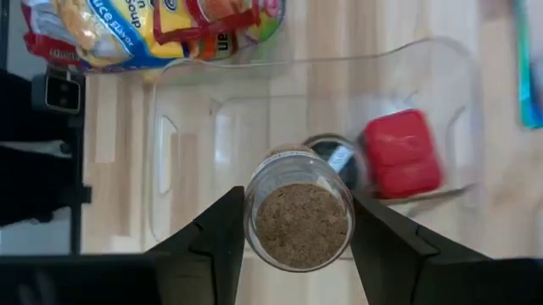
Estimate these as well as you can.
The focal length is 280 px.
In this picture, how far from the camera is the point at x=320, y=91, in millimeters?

It's 315 millimeters away.

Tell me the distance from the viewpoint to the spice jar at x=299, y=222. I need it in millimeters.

Roughly 89 millimeters.

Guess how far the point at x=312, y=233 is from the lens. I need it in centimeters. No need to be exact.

Somewhere near 9 centimeters.

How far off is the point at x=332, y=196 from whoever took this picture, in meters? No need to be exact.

Depth: 0.09 meters.

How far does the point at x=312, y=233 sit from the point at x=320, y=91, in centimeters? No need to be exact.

I get 25 centimeters.

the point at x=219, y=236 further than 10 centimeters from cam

No.

